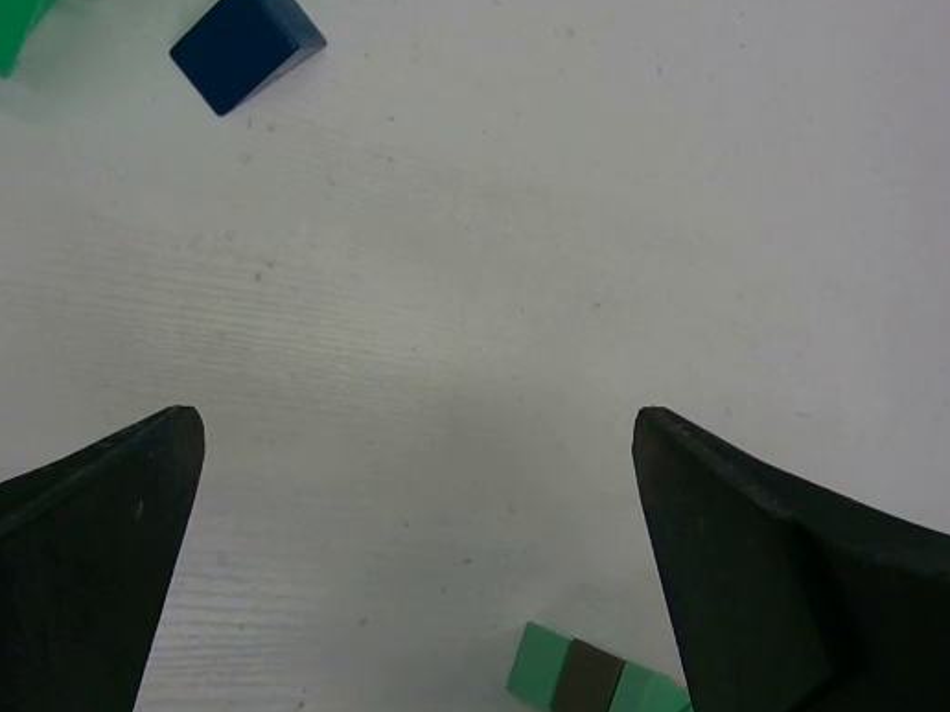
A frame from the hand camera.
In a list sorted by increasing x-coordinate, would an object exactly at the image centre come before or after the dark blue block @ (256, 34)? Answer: After.
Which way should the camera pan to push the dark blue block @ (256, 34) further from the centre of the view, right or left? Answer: Right.
